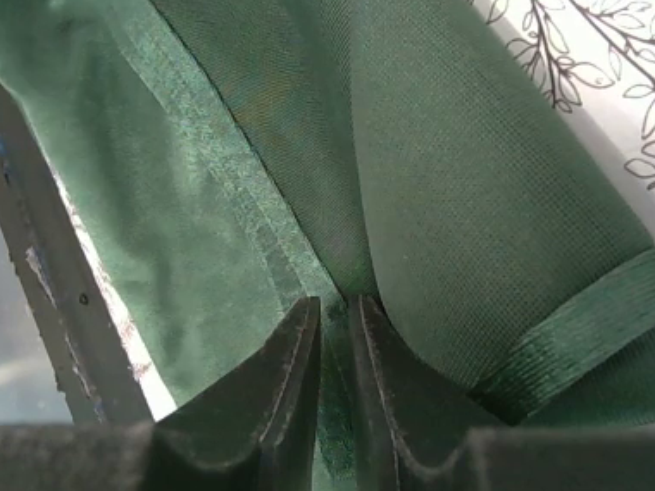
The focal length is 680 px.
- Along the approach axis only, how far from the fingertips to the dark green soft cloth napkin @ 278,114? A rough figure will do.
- 3 centimeters.
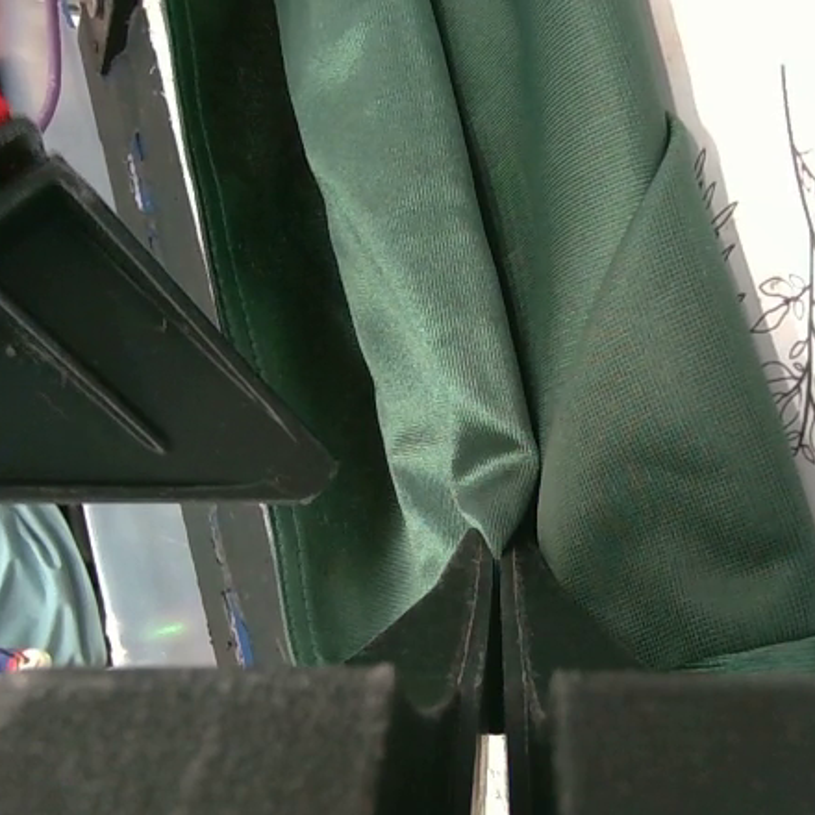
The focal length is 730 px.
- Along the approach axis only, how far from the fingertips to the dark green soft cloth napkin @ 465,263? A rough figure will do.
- 3 centimeters.
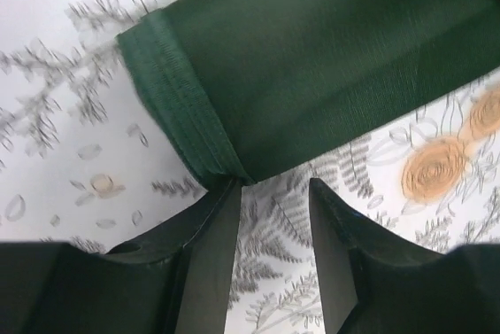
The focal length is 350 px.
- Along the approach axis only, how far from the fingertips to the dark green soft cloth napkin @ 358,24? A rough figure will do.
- 3 centimeters.
